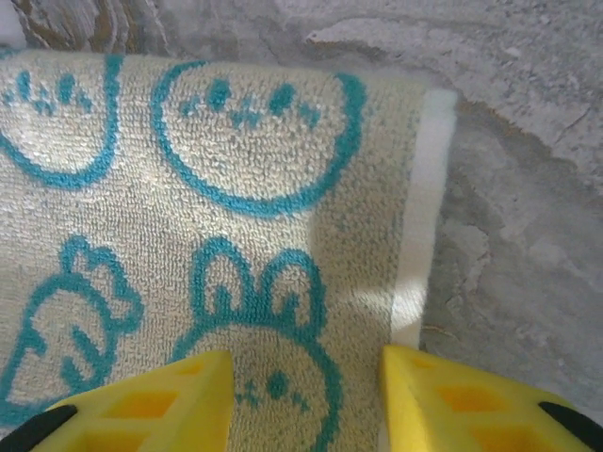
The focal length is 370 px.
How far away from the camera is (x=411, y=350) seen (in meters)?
0.09

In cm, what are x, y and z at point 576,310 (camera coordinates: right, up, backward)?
(6.8, -2.1, -9.0)

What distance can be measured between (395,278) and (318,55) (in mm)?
63

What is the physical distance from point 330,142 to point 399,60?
0.03m

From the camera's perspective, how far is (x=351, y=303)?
0.302ft

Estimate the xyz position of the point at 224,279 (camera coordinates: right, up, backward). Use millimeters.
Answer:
(-21, -14, -98)

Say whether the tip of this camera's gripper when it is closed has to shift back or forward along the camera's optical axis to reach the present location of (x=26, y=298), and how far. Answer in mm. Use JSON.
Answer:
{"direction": "forward", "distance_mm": 20}

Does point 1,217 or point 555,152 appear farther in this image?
point 1,217

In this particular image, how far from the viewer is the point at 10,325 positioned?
11.6 cm

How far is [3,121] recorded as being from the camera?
0.340 feet

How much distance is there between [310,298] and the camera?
94 millimetres

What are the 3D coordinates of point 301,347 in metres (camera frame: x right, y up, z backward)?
(0.000, -0.032, -0.096)

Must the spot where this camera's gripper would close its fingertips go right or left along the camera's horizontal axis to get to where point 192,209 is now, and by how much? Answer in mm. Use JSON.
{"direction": "left", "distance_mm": 30}

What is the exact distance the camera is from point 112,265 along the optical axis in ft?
0.35

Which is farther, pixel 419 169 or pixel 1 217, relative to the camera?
pixel 1 217

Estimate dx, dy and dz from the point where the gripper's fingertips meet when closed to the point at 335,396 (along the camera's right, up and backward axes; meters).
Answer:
(0.008, -0.009, -0.002)

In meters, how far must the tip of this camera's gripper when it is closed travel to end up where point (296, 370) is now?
0.005

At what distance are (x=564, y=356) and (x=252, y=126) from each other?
0.317 ft

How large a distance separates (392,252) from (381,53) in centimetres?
5.3

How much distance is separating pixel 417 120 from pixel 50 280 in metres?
0.11

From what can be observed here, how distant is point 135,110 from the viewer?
0.09 meters

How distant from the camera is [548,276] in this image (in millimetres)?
91

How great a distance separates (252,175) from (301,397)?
60 millimetres

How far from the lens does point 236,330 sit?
0.326 feet
